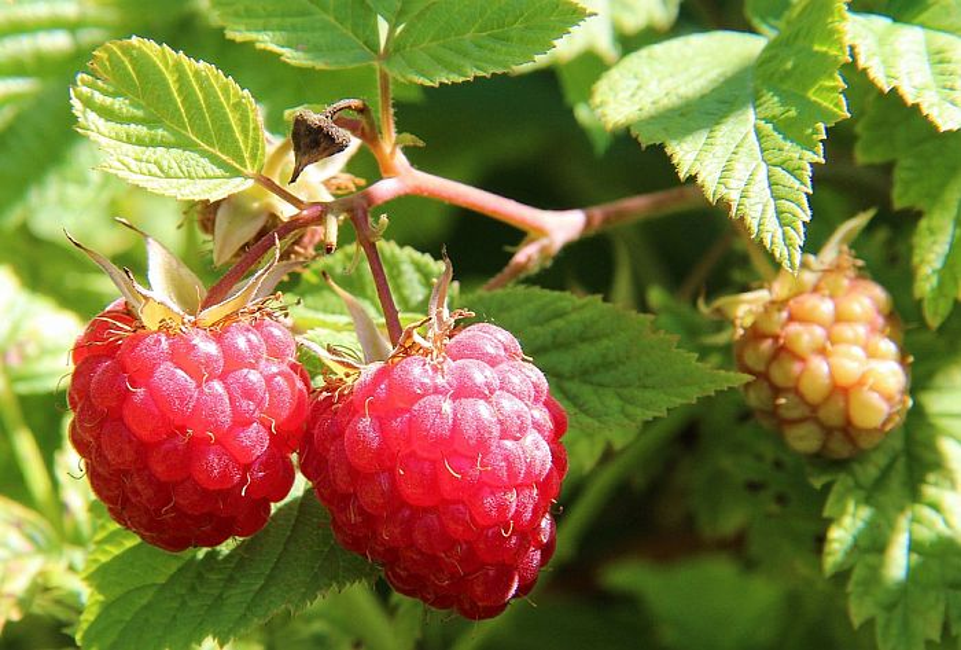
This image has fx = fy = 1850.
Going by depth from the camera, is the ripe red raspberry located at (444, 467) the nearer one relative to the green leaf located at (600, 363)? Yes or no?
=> yes
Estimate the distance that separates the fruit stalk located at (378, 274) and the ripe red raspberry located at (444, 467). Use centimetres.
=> 1.8 centimetres or so.
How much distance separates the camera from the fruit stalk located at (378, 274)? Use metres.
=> It's roughly 0.140 metres from the lens.
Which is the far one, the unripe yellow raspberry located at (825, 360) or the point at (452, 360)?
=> It would be the unripe yellow raspberry located at (825, 360).
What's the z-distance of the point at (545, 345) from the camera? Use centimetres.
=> It's 15.5 centimetres away.
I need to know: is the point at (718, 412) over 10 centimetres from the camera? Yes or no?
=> yes
